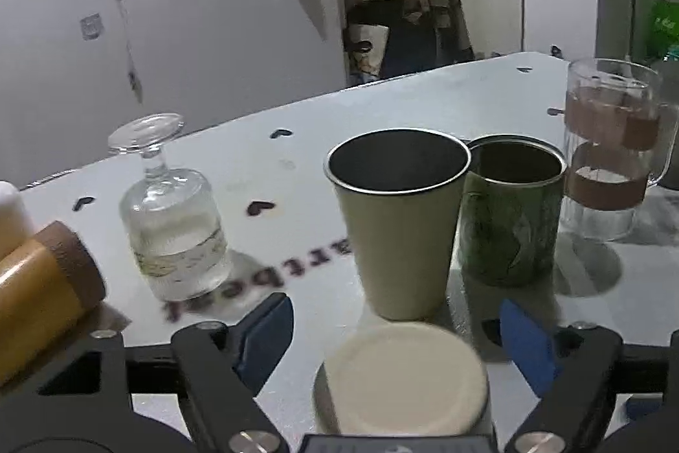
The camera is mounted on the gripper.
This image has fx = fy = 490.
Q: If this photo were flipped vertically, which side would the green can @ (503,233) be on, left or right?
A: Right
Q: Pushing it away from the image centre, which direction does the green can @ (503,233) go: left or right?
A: Right
